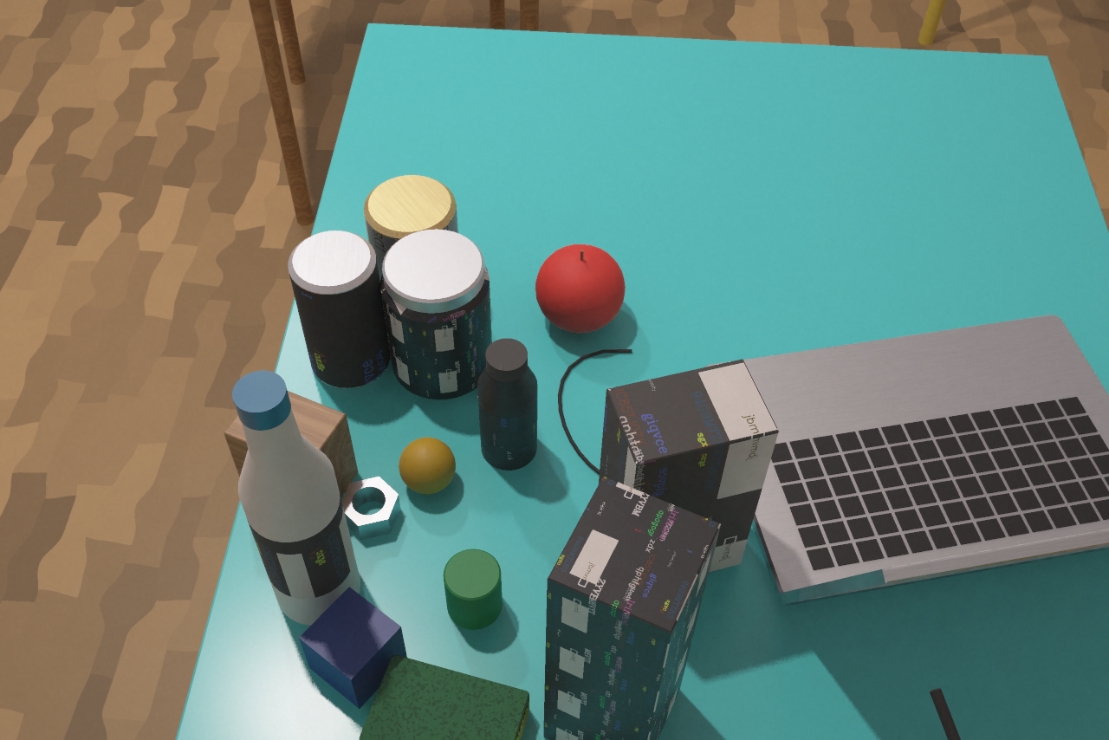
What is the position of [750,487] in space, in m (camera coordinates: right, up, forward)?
(0.129, -0.077, 0.757)

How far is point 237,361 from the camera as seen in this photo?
5.677 feet

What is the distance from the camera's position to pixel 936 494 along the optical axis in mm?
870

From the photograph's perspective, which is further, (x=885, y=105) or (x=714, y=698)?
(x=885, y=105)

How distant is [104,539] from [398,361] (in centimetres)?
82.3

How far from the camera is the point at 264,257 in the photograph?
1.87 meters

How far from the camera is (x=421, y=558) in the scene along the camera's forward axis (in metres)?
0.84

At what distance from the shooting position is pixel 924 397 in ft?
3.04

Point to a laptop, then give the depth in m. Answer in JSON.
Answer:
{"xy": [930, 457], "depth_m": 0.889}

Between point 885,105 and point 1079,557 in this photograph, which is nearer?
point 1079,557

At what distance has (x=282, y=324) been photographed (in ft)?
5.83

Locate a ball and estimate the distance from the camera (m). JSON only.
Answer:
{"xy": [427, 465], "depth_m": 0.846}

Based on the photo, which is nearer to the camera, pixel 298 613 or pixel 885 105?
pixel 298 613

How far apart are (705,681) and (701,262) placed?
15.72 inches

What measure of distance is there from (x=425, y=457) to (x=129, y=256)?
1.20 m

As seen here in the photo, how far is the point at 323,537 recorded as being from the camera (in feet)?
2.40

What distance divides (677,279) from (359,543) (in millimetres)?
371

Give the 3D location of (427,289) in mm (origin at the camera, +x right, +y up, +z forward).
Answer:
(-94, 59, 846)

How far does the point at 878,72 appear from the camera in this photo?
121.4cm
